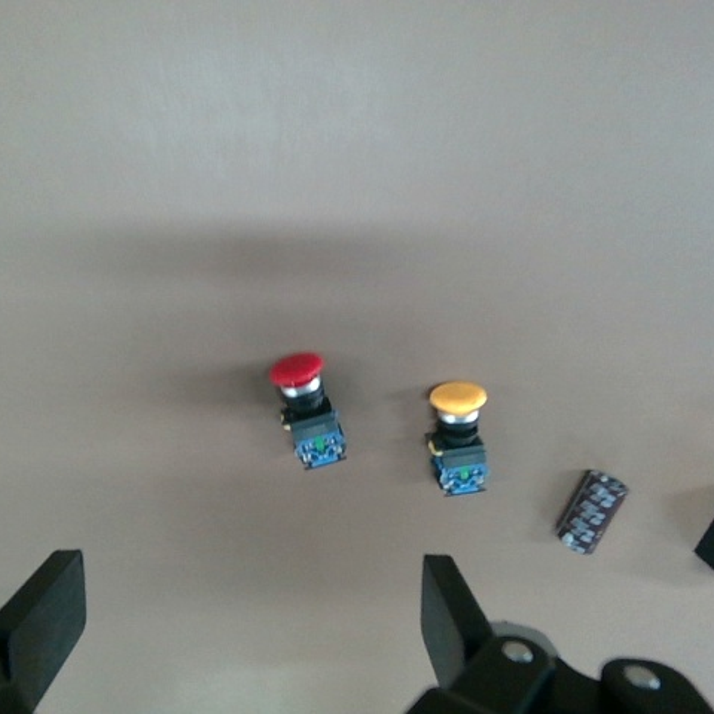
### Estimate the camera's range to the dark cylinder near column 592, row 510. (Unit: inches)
Maybe 17.5 inches.

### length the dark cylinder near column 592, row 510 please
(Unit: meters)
I'd guess 0.065 meters.

